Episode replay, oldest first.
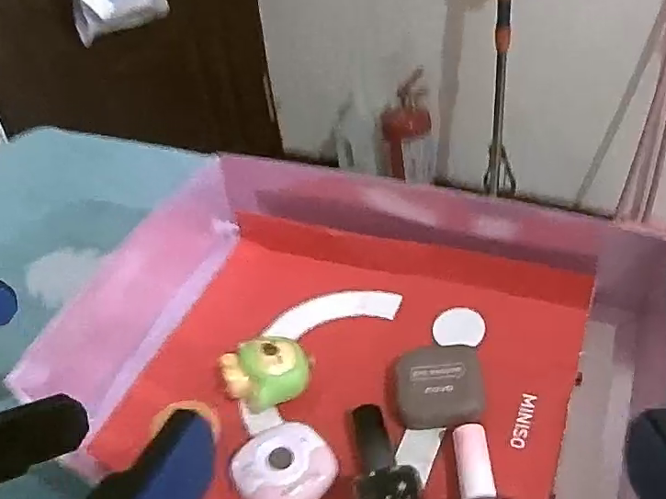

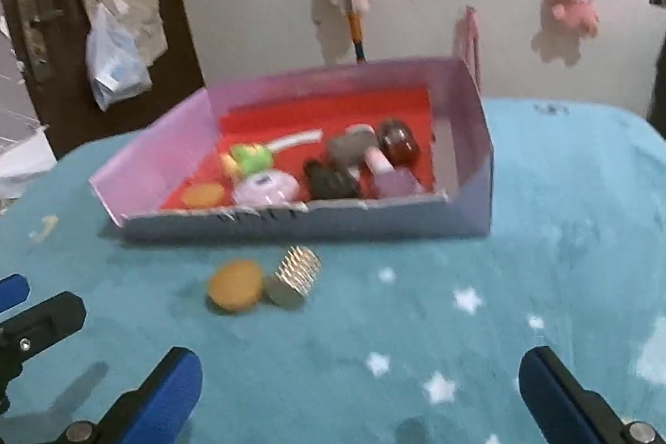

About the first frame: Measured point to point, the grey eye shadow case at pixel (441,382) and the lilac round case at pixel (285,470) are 10 cm apart.
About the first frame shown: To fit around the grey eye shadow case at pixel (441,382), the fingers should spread 5 cm.
